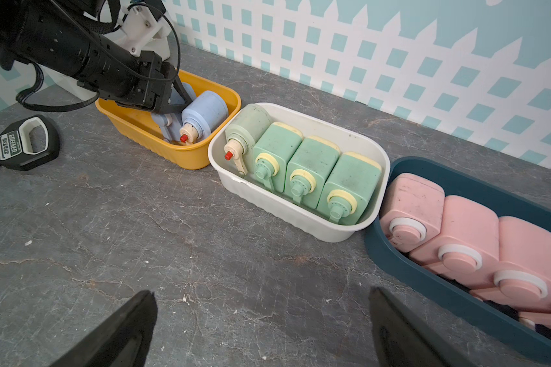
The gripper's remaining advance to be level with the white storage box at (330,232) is 6.1 in.
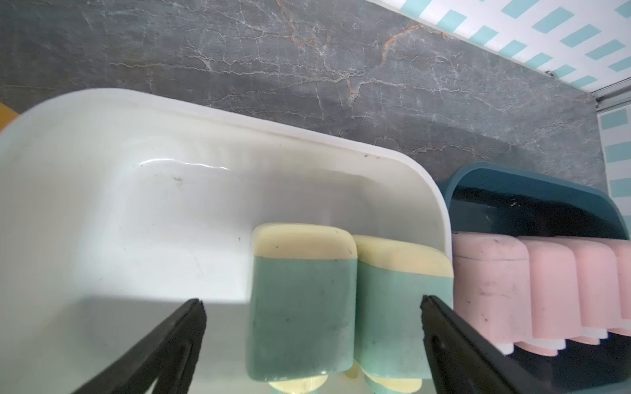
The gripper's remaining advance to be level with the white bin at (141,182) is 3.3 in.
